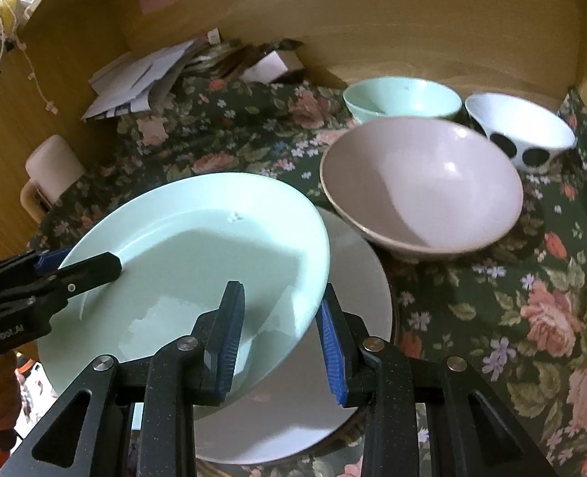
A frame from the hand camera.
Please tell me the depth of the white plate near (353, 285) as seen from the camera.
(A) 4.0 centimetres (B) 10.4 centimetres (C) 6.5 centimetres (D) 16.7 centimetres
(D)
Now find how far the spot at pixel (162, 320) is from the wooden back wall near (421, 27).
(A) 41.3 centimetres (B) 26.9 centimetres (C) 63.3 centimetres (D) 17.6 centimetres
(A)
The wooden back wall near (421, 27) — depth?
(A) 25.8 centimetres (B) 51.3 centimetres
(A)
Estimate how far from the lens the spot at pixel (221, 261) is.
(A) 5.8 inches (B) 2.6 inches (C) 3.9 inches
(A)
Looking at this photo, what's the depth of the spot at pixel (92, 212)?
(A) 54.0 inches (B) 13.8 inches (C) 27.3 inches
(B)
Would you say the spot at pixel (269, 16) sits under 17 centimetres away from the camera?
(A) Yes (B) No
(B)
